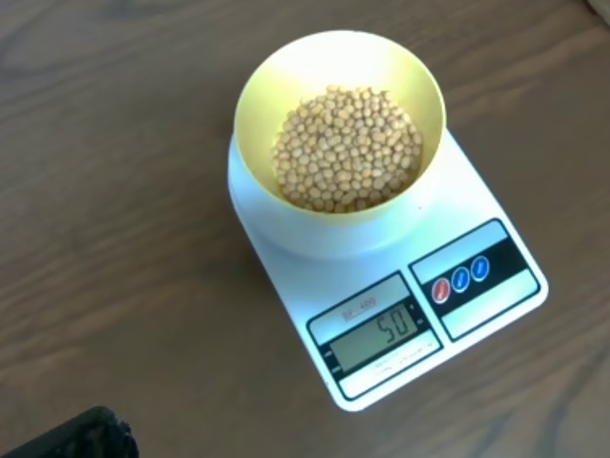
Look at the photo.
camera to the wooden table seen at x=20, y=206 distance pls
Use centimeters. It's about 41.2cm away.
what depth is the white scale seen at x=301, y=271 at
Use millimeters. Close to 335mm.
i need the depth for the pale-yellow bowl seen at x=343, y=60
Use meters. Close to 0.334m.
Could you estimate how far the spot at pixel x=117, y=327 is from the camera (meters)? Maybe 0.365m.
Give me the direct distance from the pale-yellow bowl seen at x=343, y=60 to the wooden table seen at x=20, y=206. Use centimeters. About 25.8cm apart.
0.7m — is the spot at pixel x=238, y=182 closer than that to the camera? Yes
